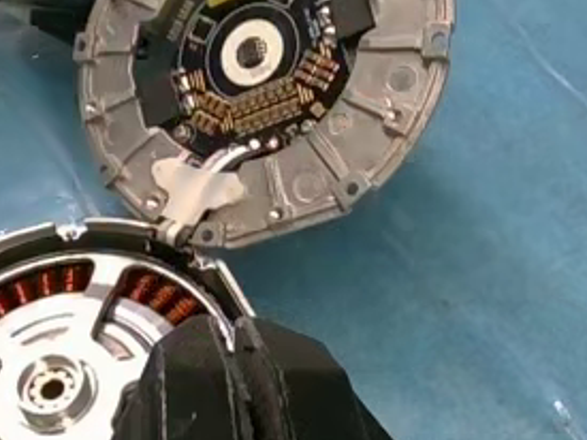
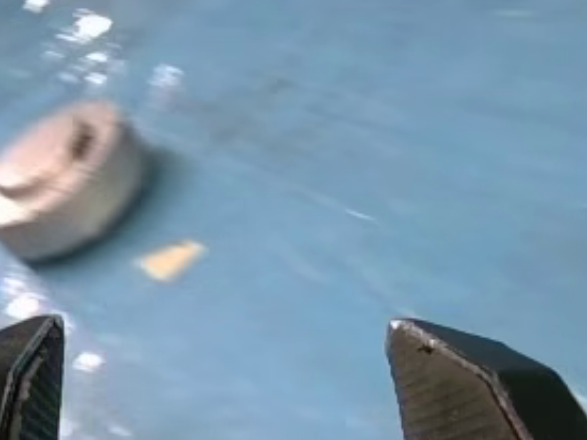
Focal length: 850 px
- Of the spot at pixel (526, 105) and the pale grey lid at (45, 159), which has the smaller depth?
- The spot at pixel (526, 105).
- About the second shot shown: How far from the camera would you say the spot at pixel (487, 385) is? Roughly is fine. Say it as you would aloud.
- Eight centimetres.
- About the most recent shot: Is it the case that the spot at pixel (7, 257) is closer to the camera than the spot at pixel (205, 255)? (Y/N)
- N.
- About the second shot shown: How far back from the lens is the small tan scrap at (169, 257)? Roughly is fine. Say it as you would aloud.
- Thirty-six centimetres.
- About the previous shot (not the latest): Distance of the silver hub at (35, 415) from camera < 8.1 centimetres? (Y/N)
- N.
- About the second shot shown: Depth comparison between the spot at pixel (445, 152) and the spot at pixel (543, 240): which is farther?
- The spot at pixel (445, 152).
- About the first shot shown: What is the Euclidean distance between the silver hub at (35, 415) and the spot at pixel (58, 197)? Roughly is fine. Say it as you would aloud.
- Ten centimetres.
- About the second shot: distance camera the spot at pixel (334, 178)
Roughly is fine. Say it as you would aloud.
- Thirty-five centimetres.
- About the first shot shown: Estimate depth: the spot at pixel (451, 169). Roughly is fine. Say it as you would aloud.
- Twenty-four centimetres.
